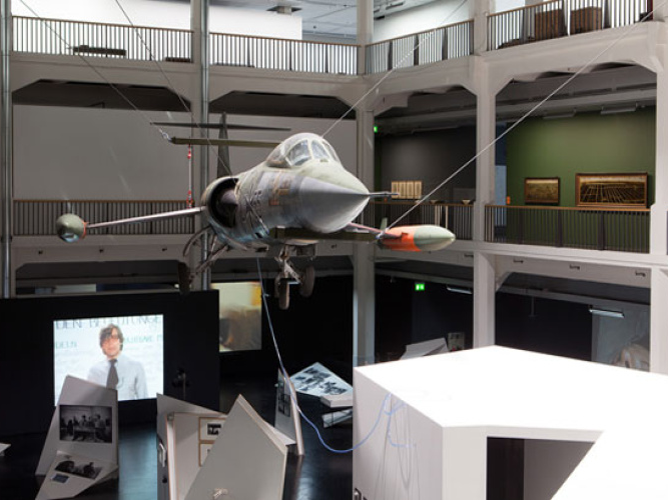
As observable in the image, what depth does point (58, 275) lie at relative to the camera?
24.3 metres

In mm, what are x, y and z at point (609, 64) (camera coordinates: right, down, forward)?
(6571, -4433, 21114)

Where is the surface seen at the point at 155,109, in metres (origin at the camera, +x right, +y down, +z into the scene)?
(-5.40, -4.26, 26.82)

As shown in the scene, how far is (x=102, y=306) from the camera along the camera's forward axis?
850 inches

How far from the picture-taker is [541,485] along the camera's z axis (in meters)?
9.97

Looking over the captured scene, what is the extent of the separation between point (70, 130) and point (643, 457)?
17.7 meters

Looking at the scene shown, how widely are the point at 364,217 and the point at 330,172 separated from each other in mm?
13543

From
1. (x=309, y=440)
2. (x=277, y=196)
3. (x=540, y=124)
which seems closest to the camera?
(x=277, y=196)

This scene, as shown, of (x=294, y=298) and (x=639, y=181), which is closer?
(x=639, y=181)

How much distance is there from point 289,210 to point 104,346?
11.3 metres

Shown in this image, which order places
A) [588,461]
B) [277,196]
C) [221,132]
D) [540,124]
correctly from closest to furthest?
[588,461] → [277,196] → [221,132] → [540,124]

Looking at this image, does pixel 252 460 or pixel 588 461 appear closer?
pixel 588 461

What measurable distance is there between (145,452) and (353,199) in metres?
11.1

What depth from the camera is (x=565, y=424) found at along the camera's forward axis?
8.69 m

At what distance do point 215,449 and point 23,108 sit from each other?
12.5 meters

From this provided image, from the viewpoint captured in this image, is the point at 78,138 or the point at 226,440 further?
the point at 78,138

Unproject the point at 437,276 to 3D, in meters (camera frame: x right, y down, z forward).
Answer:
(3.13, 0.80, 26.82)

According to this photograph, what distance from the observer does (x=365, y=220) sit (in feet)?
82.0

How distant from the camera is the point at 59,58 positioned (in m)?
22.0

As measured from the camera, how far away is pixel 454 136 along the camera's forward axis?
2904 cm

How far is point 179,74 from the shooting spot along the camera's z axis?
2288cm

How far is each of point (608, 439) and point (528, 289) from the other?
16112 millimetres

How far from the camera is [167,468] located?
13.9m
